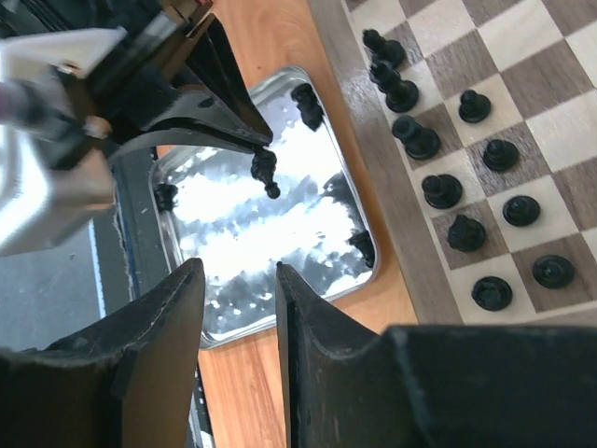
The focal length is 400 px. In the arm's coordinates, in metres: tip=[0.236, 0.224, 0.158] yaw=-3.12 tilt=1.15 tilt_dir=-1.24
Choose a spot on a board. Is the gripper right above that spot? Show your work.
Board: pixel (553, 55)
Spot straight below the gripper: (368, 279)
Gap right in the picture ≈ 0.110 m
Gap up in the picture ≈ 0.108 m
Picture right, in the arm's axes = (cos(yaw), sin(yaw)) = (cos(-3.12), sin(-3.12)) = (-1.000, -0.022)
Picture up, in the arm's axes = (-sin(yaw), cos(yaw)) = (0.022, -1.000)
Move = gap right × picture right + gap up × picture up = 0.110 × (-1.000, -0.022) + 0.108 × (0.022, -1.000) = (-0.108, -0.110) m
New position = tip + move = (0.236, 0.224) + (-0.108, -0.110) = (0.128, 0.114) m
Distance to move = √((-0.108)² + (-0.110)²) = 0.154 m
Lined up (within 0.02 m)? 0.154 ≥ 0.02, so no
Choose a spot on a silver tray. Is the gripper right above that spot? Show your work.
Silver tray: pixel (232, 228)
Spot straight below the gripper: (368, 279)
Gap right in the picture ≈ -0.118 m
Gap up in the picture ≈ 0.048 m
Picture right, in the arm's axes = (cos(yaw), sin(yaw)) = (cos(-3.12), sin(-3.12)) = (-1.000, -0.022)
Picture up, in the arm's axes = (-sin(yaw), cos(yaw)) = (0.022, -1.000)
Move = gap right × picture right + gap up × picture up = -0.118 × (-1.000, -0.022) + 0.048 × (0.022, -1.000) = (0.119, -0.045) m
New position = tip + move = (0.236, 0.224) + (0.119, -0.045) = (0.355, 0.179) m
Distance to move = √(0.119² + (-0.045)²) = 0.127 m
Lined up (within 0.02 m)? 0.127 ≥ 0.02, so no
